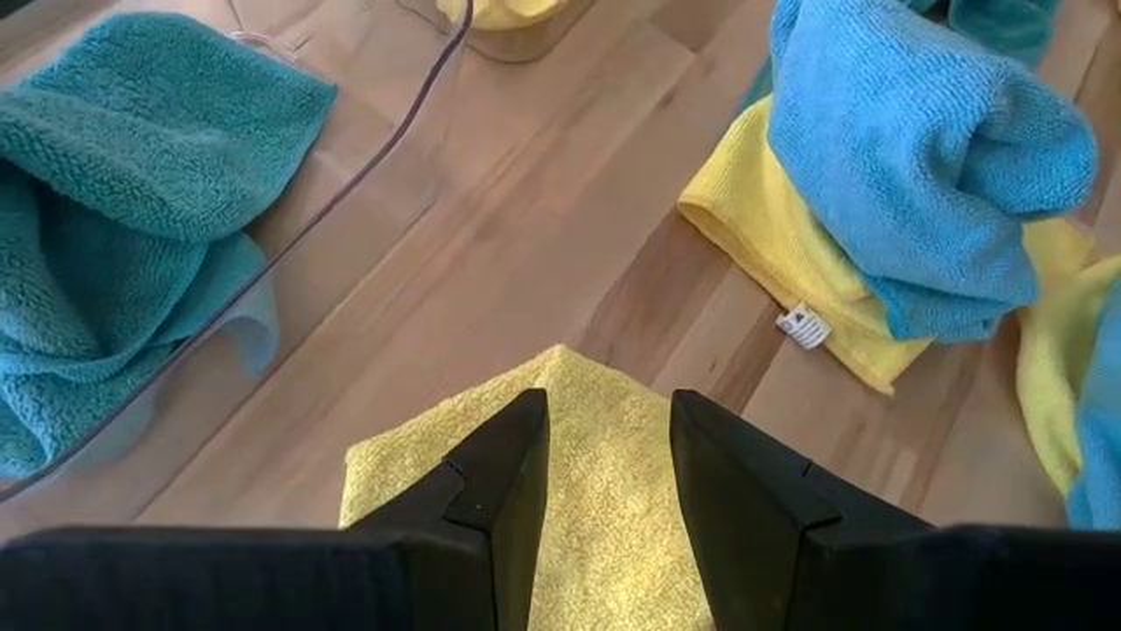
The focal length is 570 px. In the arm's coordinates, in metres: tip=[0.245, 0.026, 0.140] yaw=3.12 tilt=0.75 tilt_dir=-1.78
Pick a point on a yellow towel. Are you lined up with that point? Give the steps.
Yellow towel: at (797, 263)
Where the gripper would land if it went straight down: (532, 492)
Gap right in the picture ≈ 0.132 m
Gap up in the picture ≈ 0.111 m
Picture right, in the arm's axes = (cos(yaw), sin(yaw)) = (cos(3.12), sin(3.12)) = (-1.000, 0.022)
Picture up, in the arm's axes = (-sin(yaw), cos(yaw)) = (-0.022, -1.000)
Move = gap right × picture right + gap up × picture up = 0.132 × (-1.000, 0.022) + 0.111 × (-0.022, -1.000) = (-0.134, -0.108) m
New position = tip + move = (0.245, 0.026) + (-0.134, -0.108) = (0.111, -0.082) m
Distance to move = √((-0.134)² + (-0.108)²) = 0.172 m
Lined up (within 0.02 m)? 0.172 ≥ 0.02, so no
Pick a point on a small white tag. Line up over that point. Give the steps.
Small white tag: at (804, 328)
Where the gripper would land if it went straight down: (532, 492)
Gap right in the picture ≈ 0.135 m
Gap up in the picture ≈ 0.079 m
Picture right, in the arm's axes = (cos(yaw), sin(yaw)) = (cos(3.12), sin(3.12)) = (-1.000, 0.022)
Picture up, in the arm's axes = (-sin(yaw), cos(yaw)) = (-0.022, -1.000)
Move = gap right × picture right + gap up × picture up = 0.135 × (-1.000, 0.022) + 0.079 × (-0.022, -1.000) = (-0.137, -0.076) m
New position = tip + move = (0.245, 0.026) + (-0.137, -0.076) = (0.108, -0.050) m
Distance to move = √((-0.137)² + (-0.076)²) = 0.157 m
Lined up before moving (within 0.02 m)? 0.157 ≥ 0.02, so no
